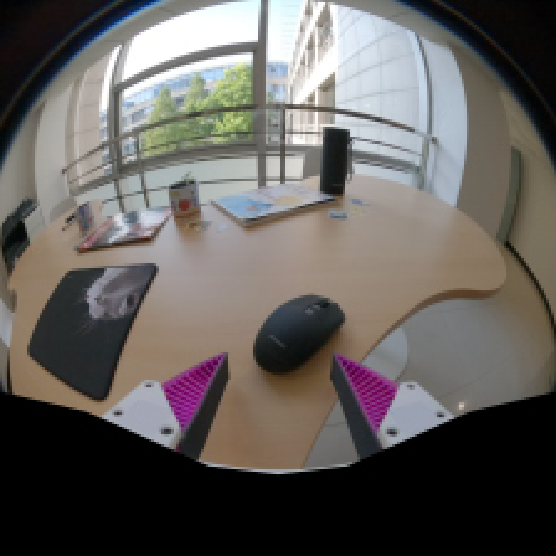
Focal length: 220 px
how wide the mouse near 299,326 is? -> About 0.057m.
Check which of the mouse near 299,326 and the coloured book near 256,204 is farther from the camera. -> The coloured book.
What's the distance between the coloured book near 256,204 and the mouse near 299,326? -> About 0.374m.
